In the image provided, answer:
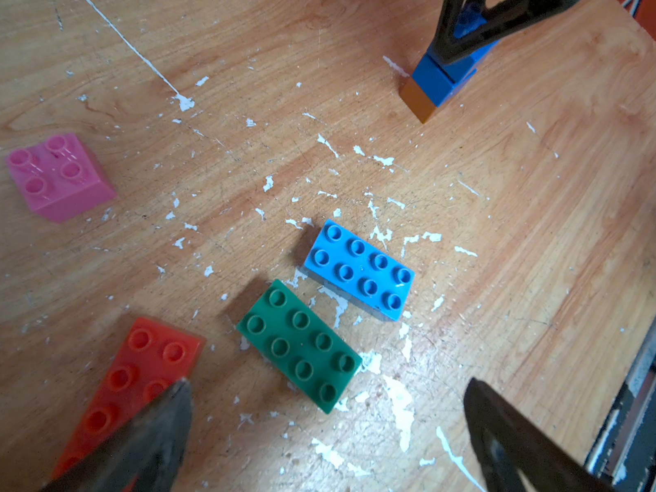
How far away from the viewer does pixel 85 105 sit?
0.17 m

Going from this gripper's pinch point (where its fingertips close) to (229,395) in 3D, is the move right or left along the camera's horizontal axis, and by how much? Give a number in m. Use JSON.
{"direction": "left", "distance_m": 0.052}

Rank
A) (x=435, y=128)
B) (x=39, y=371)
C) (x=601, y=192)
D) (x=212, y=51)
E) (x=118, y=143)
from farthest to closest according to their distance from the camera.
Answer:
(x=601, y=192)
(x=435, y=128)
(x=212, y=51)
(x=118, y=143)
(x=39, y=371)

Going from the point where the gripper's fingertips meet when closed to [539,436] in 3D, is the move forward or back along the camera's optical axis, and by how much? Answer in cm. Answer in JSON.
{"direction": "back", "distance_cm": 2.6}

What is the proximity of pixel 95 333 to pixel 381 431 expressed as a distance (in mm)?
164

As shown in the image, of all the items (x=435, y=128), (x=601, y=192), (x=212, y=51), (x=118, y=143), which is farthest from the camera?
(x=601, y=192)

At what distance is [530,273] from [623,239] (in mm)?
120

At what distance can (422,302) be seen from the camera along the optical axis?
0.628ft

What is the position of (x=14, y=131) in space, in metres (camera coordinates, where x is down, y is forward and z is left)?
(-0.061, 0.152, 0.179)

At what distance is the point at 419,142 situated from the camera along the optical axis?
22.4 centimetres

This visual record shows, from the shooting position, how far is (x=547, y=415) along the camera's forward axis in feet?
0.64

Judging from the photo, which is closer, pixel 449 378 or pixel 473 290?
pixel 449 378

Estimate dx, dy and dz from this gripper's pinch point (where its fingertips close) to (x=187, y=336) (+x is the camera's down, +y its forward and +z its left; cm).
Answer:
(-0.6, 3.9, 6.7)

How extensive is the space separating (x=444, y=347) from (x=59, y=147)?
0.817ft

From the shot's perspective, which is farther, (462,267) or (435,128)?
(435,128)

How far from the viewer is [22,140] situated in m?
0.15

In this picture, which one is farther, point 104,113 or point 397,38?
point 397,38

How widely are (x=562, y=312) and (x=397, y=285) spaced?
0.501 ft

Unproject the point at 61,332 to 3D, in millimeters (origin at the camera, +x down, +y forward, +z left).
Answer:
(41, 137, 134)

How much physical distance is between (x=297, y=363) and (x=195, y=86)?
0.18m

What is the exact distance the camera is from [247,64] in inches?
7.92

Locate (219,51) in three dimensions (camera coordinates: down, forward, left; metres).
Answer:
(-0.134, 0.198, 0.080)

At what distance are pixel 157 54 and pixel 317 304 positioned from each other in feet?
0.64

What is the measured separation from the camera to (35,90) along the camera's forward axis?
0.16 meters

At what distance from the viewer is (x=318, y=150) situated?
0.653 feet

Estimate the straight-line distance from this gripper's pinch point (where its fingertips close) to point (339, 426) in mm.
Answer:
80

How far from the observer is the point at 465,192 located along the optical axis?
224 millimetres
